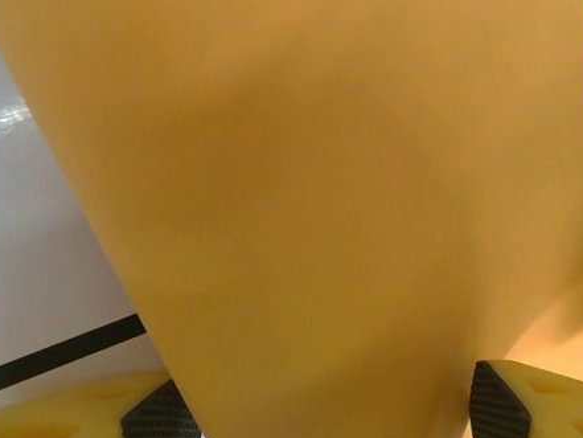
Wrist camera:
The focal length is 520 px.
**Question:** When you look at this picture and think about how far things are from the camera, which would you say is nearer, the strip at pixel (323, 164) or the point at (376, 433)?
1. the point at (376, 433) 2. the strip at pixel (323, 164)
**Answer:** 2. the strip at pixel (323, 164)

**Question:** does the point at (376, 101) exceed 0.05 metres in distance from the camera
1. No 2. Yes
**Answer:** 2. Yes

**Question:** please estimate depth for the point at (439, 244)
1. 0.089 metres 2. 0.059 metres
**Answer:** 1. 0.089 metres

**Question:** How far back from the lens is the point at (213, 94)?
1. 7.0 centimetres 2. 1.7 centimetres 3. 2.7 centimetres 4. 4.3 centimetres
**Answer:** 1. 7.0 centimetres

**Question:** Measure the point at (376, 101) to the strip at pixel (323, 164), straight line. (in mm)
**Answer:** 12 millimetres

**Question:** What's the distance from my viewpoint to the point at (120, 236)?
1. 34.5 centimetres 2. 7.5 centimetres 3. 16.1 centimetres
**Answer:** 2. 7.5 centimetres

